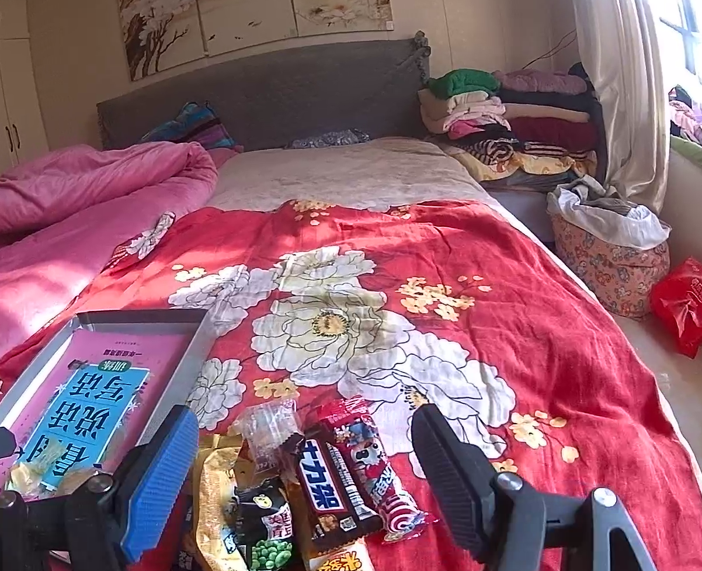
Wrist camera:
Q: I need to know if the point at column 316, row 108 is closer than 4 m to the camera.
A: yes
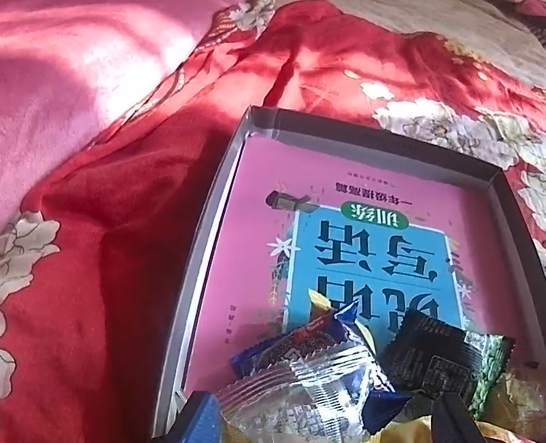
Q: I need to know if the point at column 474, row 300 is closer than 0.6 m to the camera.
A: yes
